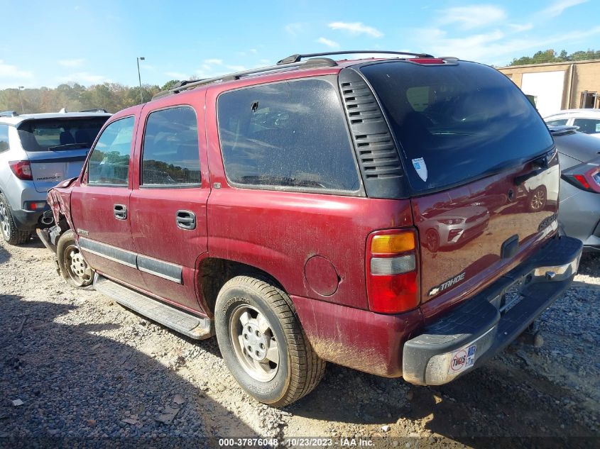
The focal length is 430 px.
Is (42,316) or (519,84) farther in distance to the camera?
(519,84)

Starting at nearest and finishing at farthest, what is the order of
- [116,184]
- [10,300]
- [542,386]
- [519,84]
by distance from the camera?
[542,386], [116,184], [10,300], [519,84]

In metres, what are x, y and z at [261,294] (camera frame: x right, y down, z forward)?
(-0.22, 0.40, 2.49)

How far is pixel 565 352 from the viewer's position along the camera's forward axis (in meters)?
3.13

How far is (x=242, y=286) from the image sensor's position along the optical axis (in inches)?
103

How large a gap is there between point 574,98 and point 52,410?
36405mm

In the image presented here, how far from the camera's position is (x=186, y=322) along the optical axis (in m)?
3.23

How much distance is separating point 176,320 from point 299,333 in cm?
127

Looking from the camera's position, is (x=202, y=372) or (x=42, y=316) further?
(x=42, y=316)

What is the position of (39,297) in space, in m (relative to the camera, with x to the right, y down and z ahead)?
(-2.87, 0.80, 4.77)

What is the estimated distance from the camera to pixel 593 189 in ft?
14.2

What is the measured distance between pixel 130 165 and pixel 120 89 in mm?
57027

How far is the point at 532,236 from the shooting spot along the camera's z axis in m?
2.82

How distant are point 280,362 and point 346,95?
1.54m

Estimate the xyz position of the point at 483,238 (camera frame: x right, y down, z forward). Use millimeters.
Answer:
(986, 76, 2324)

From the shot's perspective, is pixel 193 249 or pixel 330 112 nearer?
pixel 330 112

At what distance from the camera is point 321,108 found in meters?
2.23

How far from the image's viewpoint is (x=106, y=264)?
13.3ft

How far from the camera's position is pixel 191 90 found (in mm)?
3113

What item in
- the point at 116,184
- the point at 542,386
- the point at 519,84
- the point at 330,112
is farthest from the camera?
the point at 519,84

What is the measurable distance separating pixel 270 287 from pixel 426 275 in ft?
2.94

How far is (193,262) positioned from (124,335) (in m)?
1.42

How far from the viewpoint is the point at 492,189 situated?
2.31 m
